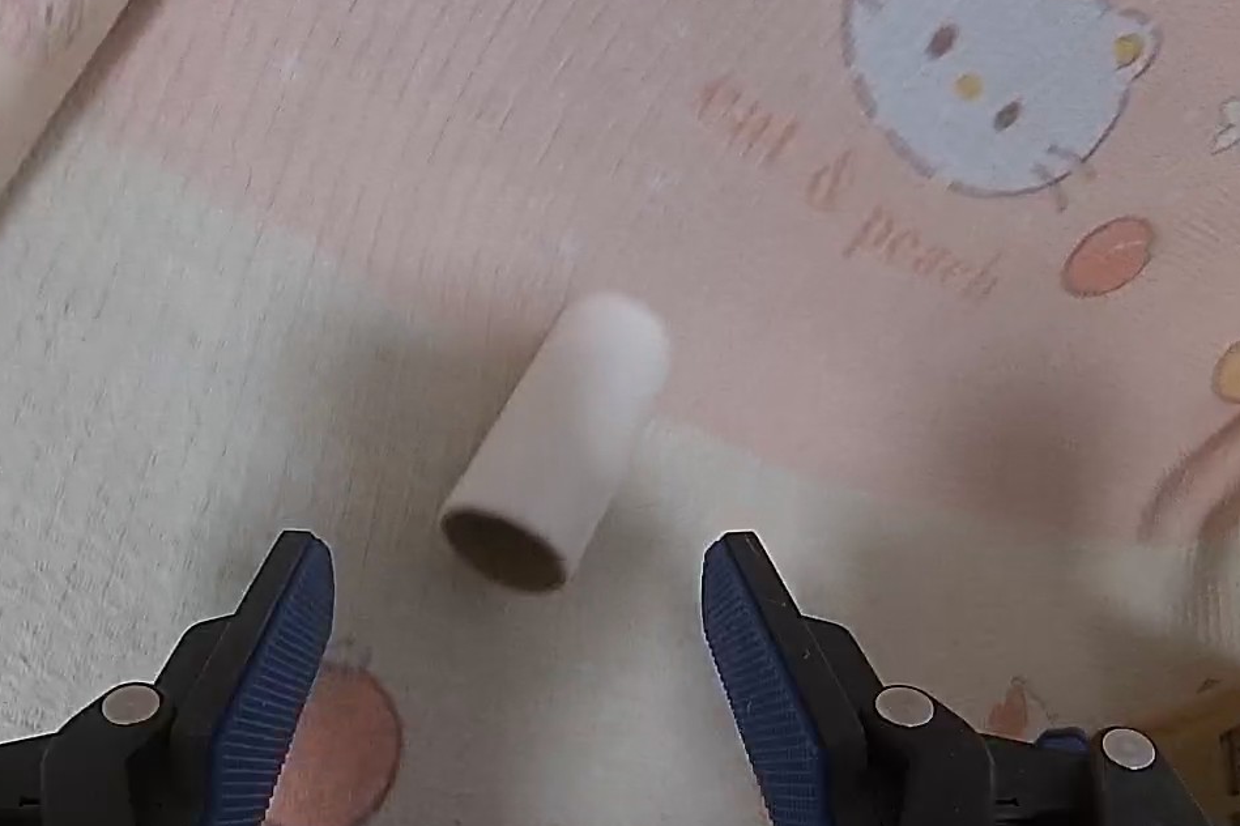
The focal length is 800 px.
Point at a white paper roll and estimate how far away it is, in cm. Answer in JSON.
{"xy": [542, 479], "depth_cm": 22.7}
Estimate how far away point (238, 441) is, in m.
0.222
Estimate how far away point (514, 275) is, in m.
0.304
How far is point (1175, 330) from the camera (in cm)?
41.0
